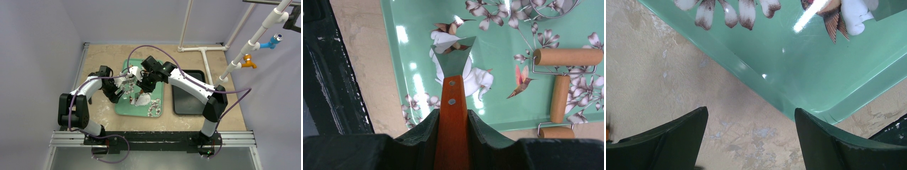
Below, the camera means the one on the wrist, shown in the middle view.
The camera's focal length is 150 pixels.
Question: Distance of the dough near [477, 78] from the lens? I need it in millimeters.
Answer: 281 millimeters

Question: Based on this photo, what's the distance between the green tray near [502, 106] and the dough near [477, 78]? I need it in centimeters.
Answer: 8.4 centimeters

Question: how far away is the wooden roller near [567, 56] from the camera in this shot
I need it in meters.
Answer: 0.263 meters

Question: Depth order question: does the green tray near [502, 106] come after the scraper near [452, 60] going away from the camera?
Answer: yes

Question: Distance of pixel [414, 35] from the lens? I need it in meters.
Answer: 0.285 meters

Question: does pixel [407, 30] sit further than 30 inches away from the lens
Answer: no

